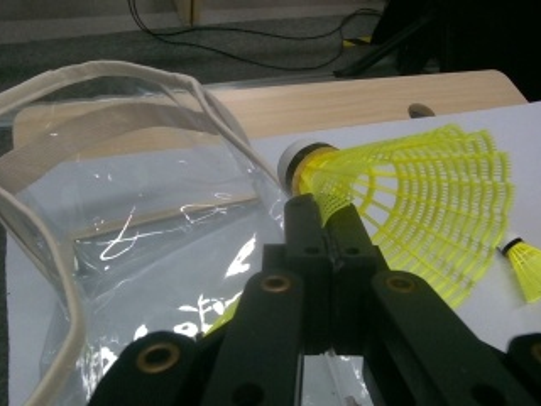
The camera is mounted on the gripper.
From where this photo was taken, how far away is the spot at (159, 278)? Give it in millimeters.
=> 346 millimeters
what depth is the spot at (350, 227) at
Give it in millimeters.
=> 94 millimeters
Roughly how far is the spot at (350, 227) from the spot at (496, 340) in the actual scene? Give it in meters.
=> 0.393 meters
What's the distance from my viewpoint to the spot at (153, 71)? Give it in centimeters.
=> 23.8 centimeters
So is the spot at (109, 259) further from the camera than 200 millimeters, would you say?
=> yes
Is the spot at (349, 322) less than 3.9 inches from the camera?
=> yes
